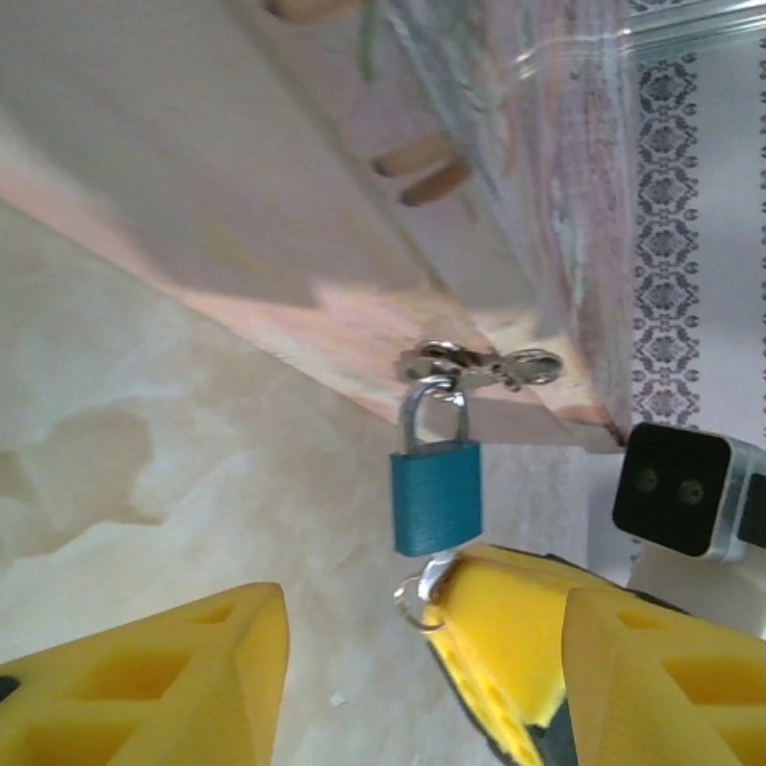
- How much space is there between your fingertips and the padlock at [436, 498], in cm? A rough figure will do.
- 6 centimetres
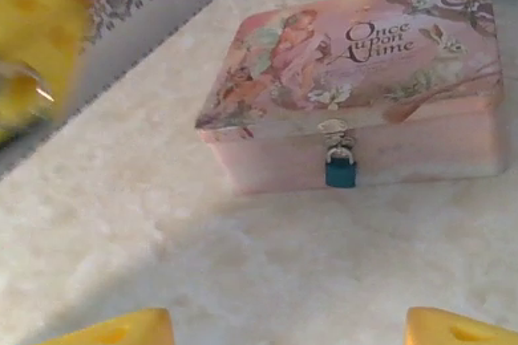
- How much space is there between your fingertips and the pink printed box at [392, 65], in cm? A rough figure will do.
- 34 centimetres
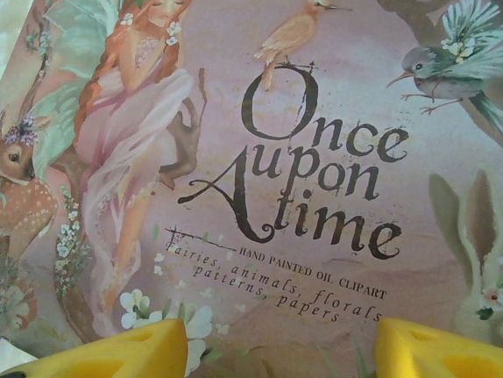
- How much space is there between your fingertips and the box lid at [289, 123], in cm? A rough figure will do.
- 7 centimetres
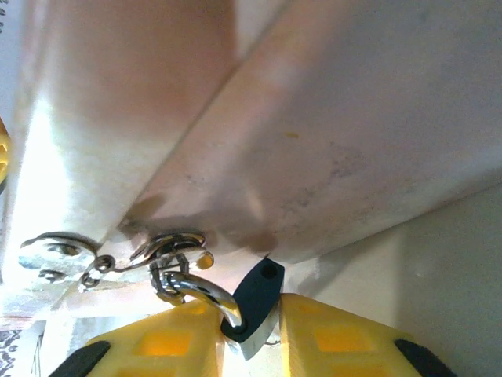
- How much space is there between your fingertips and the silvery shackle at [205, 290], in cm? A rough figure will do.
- 3 centimetres
